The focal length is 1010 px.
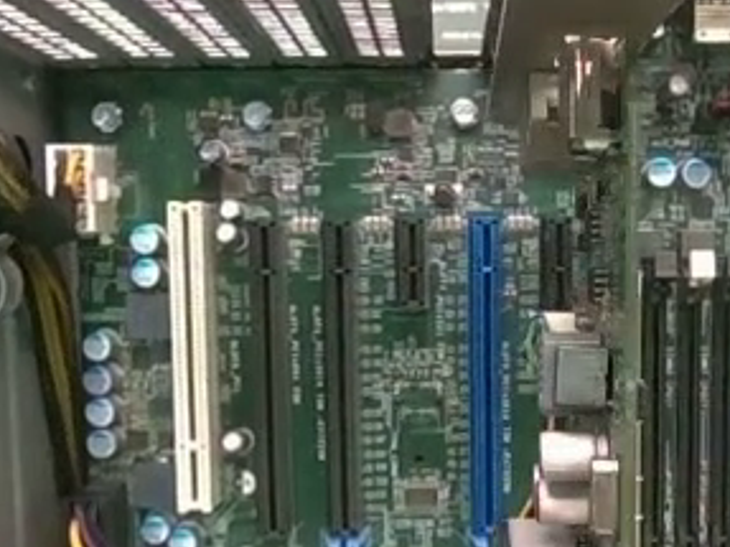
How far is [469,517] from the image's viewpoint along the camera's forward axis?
0.936 feet

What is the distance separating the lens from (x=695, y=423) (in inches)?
10.93

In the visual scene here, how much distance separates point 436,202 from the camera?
0.286 m

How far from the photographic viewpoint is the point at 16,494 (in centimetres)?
26.8

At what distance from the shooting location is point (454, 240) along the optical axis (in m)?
0.287

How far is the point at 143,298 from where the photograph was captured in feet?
0.948

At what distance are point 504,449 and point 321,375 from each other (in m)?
0.056

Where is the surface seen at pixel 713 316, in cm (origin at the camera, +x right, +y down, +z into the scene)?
(9.9, 1.2, 27.7)

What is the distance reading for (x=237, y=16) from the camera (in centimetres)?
23.7

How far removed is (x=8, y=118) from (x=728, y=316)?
0.201m

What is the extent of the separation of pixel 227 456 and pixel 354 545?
0.146 feet

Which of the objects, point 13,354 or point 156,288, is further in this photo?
point 156,288

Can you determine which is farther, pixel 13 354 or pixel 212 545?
pixel 212 545

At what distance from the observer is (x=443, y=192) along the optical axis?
28.5 centimetres

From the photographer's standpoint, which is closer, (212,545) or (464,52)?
(464,52)

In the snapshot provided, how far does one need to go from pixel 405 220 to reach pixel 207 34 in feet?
0.239

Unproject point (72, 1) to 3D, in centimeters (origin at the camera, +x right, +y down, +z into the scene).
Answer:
(-6.1, -5.7, 22.4)

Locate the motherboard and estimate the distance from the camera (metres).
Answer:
(395, 418), 0.288 metres
